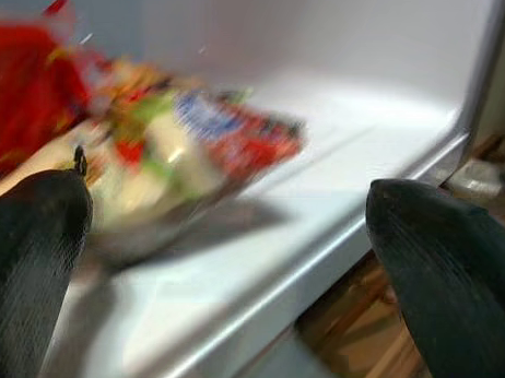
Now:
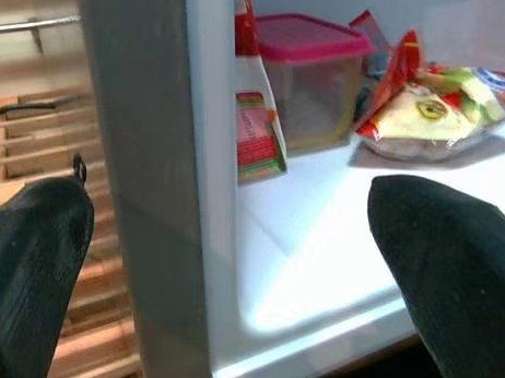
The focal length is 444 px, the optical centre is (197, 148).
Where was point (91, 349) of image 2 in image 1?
out of view
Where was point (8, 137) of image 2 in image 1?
out of view
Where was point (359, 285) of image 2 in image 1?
out of view
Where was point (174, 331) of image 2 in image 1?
out of view
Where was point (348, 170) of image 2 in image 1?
out of view
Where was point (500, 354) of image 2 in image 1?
on the gripper
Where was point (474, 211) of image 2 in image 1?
on the gripper
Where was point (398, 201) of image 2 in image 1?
on the gripper
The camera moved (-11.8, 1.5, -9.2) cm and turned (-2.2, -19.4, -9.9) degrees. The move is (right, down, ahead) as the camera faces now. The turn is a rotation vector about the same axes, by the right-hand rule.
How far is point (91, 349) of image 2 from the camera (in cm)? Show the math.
Match in image 1: out of view, so can't triangulate
Estimated depth: about 20.3 cm
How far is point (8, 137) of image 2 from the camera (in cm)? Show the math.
Match in image 1: out of view, so can't triangulate
Estimated depth: about 42.6 cm
